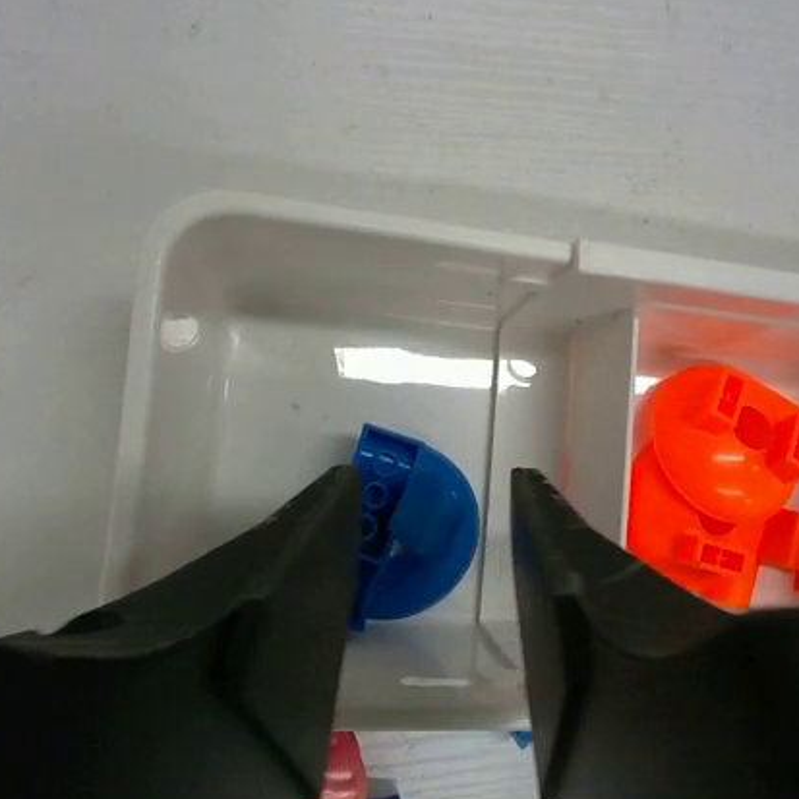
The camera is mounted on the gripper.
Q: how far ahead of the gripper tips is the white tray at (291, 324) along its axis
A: 0.059 metres ahead.
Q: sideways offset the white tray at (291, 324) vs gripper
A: Around 0.042 metres to the left.
